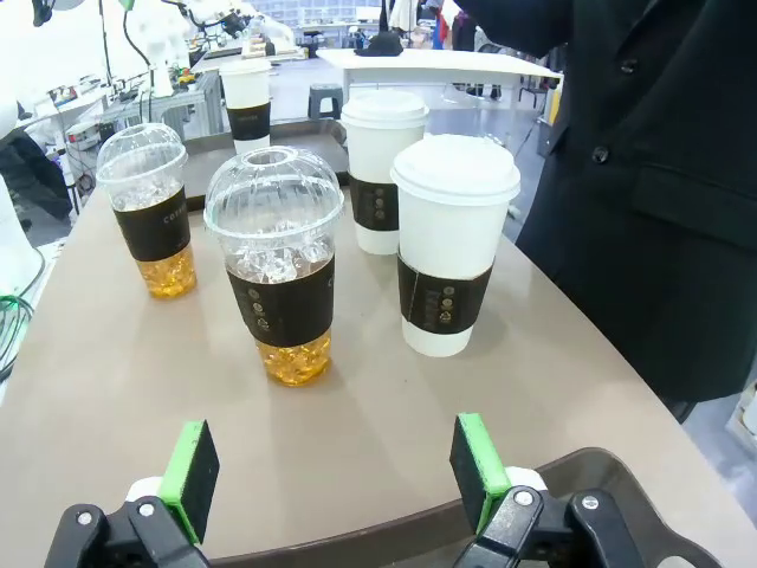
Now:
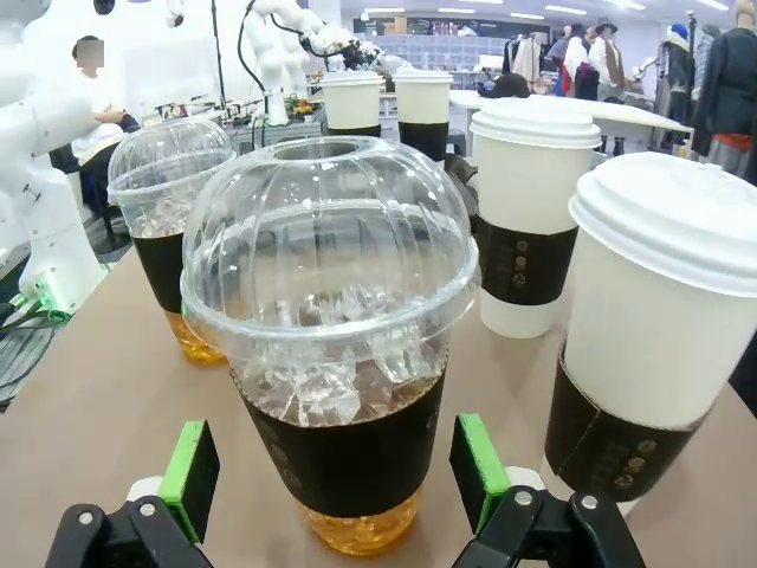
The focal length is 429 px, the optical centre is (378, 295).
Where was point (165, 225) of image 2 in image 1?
[144, 200]
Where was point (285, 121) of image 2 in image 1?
[170, 92]
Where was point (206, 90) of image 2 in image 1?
[92, 69]
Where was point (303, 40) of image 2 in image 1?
[185, 12]
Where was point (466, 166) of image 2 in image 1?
[341, 128]
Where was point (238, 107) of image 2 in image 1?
[123, 82]
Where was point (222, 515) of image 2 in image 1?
[210, 383]
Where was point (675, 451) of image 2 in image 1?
[473, 295]
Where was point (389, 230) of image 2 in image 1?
[305, 189]
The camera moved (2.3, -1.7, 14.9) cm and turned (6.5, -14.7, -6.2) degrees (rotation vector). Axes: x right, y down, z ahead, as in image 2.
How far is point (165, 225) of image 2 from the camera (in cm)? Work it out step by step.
Match in image 1: (144, 200)
Lens distortion: too large to triangulate
Estimated depth ≈ 23.8 cm
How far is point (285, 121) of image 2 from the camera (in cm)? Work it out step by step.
Match in image 1: (170, 92)
Lens distortion: too large to triangulate
Estimated depth ≈ 209.5 cm
